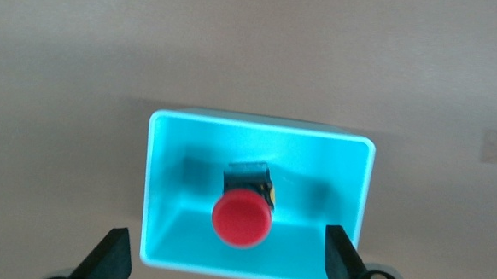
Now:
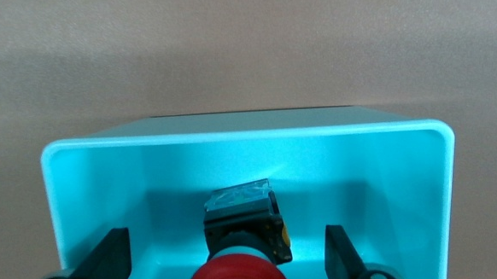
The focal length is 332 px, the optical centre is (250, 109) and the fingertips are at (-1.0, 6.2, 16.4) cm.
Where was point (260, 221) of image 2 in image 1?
[259, 183]
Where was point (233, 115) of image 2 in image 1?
[253, 116]
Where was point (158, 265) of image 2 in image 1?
[181, 208]
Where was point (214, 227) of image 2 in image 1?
[230, 182]
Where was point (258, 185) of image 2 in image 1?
[259, 164]
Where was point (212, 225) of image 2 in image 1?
[228, 180]
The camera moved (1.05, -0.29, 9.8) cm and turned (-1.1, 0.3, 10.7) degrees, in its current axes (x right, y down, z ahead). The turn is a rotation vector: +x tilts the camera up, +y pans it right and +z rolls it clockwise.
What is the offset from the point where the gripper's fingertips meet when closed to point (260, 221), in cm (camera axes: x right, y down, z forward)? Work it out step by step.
In image 1: (259, 183)
Lens distortion: small
Without the rotation = (259, 183) rotated by (1.1, -0.3, -10.7) degrees = (270, 174)
Disparity in y = 174 - 221 = -47 px
Pixels from centre = 174 - 109 = 65 px
Depth = (focal length * move down - pixels from centre * move ahead) / disparity = (332 * (-0.29) - 65 * 9.8) / (-47) = (-96.28 - 637) / (-47) = -733.28 / (-47) = 15.6 cm
Right of the camera = (x - centre x) * depth / focal length = (260 - 250) * 15.6 / 332 = 0.5 cm
Down from the camera = (y - centre y) * depth / focal length = (221 - 109) * 15.6 / 332 = 5.3 cm
Offset = (right, down, depth) - fingertips = (0.5, 5.3, 15.6) - (-1.0, 6.2, 16.4) = (1.5, -0.9, -0.8) cm
Between the fingers? yes
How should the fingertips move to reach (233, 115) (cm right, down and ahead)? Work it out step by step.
In image 1: (253, 116)
Lens distortion: small
Without the rotation = (253, 116) rotated by (1.1, -0.3, -10.7) degrees = (252, 109)
Disparity in x = 252 - 233 = 19 px
Pixels from centre = 252 - 250 = 2 px
Depth = (focal length * move right - pixels from centre * move ahead) / disparity = (332 * 1.05 - 2 * 9.8) / 19 = (348.6 - 19.6) / 19 = 329 / 19 = 17.3 cm
Right of the camera = (x - centre x) * depth / focal length = (233 - 250) * 17.3 / 332 = -0.9 cm
Down from the camera = (y - centre y) * depth / focal length = (115 - 109) * 17.3 / 332 = 0.3 cm
Offset = (right, down, depth) - fingertips = (-0.9, 0.3, 17.3) - (-1.0, 6.2, 16.4) = (0.1, -5.9, 0.9) cm
Between the fingers? no
